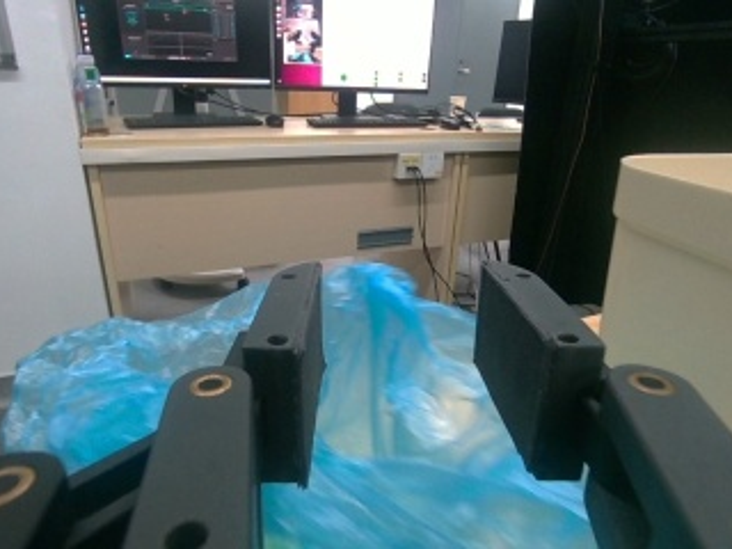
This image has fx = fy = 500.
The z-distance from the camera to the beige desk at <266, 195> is 1.50 m.
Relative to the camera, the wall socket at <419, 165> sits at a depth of 1.64 m.
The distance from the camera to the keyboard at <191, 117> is 1.67 m.
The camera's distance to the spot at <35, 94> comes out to 1.16 m.
